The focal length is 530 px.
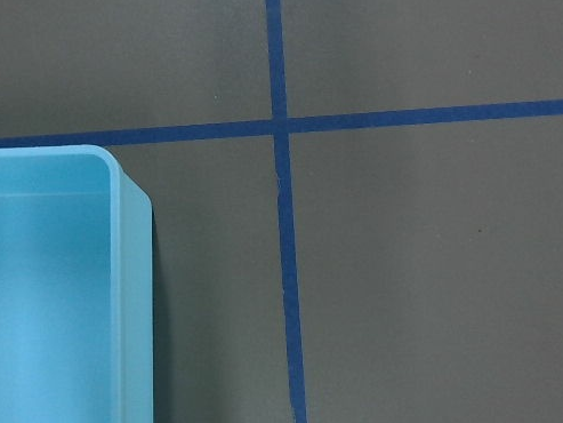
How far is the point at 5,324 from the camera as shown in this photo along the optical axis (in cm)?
34.7

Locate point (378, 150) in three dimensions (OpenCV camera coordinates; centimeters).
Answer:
(6.6, -4.2, 36.1)

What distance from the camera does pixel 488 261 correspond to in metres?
0.36

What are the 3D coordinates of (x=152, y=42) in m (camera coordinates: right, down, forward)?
(-0.090, -0.117, 0.365)

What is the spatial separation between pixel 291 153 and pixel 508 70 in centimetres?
15.9

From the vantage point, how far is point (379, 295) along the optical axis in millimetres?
354

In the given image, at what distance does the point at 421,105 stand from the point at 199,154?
15.6 centimetres

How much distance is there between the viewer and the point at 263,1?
0.37 metres

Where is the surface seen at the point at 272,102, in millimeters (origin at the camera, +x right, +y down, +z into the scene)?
(-6, -75, 363)

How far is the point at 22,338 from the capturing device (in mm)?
346

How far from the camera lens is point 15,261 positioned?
0.35 meters

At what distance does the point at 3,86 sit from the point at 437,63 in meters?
0.30

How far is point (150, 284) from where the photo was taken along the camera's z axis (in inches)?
13.29

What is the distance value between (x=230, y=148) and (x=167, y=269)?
93mm

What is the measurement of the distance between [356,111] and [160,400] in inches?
9.27

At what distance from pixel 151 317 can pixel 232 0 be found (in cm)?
22.3

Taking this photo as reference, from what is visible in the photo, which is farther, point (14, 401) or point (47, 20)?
point (47, 20)

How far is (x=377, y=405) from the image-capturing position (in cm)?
34.8

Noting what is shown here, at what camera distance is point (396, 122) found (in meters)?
0.36
